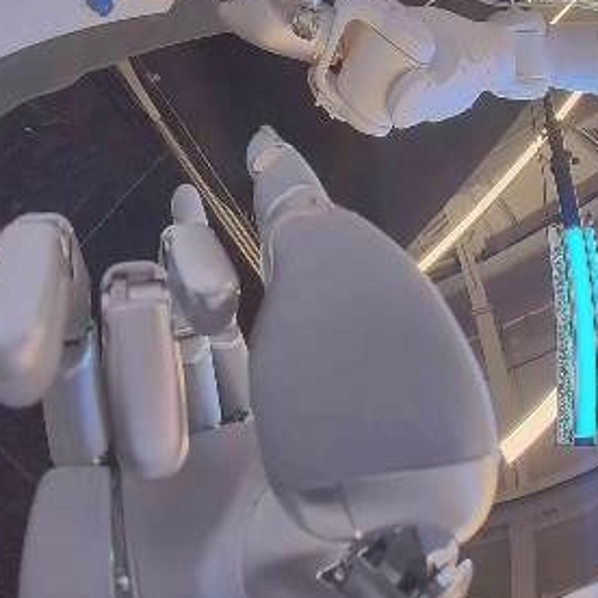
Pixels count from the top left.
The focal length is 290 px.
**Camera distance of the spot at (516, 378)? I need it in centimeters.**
239.4 centimeters

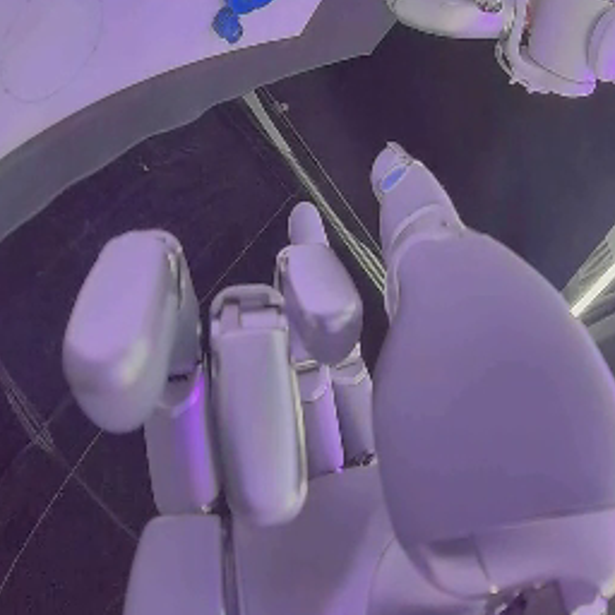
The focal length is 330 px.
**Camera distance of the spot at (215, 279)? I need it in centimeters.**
82.6 centimeters

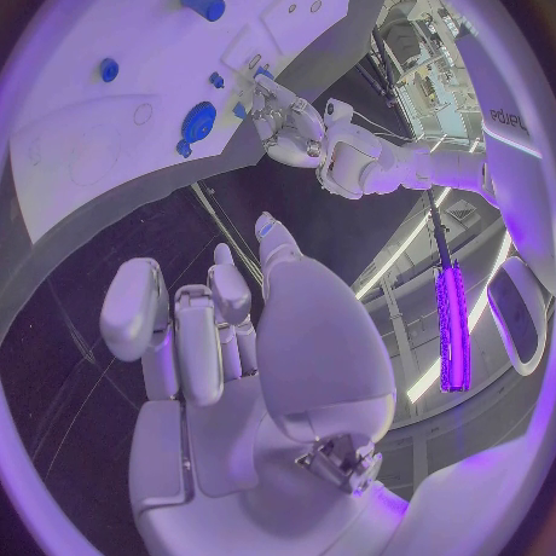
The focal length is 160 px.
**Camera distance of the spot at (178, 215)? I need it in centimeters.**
68.8 centimeters

